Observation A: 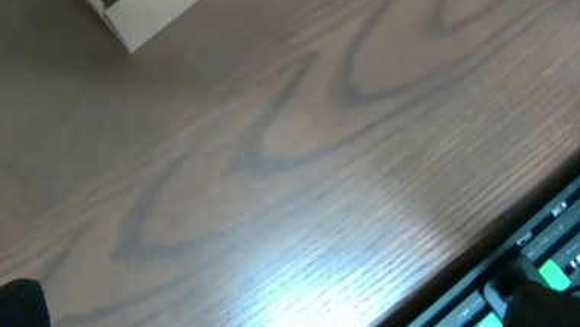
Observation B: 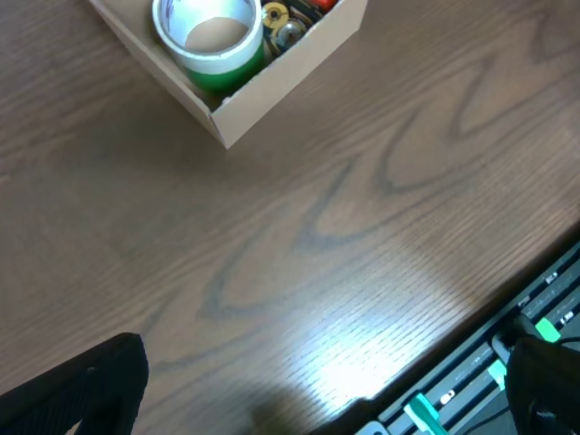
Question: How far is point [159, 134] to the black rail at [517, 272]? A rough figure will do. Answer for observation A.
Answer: 29 cm

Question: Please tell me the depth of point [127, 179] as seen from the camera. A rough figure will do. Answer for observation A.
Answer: 38 cm

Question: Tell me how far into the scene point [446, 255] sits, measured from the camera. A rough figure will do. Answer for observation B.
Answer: 39 cm

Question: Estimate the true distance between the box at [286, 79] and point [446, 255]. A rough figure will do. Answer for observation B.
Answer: 23 cm

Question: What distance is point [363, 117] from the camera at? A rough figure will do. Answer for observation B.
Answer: 40 cm

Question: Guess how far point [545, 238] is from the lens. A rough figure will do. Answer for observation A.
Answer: 39 cm

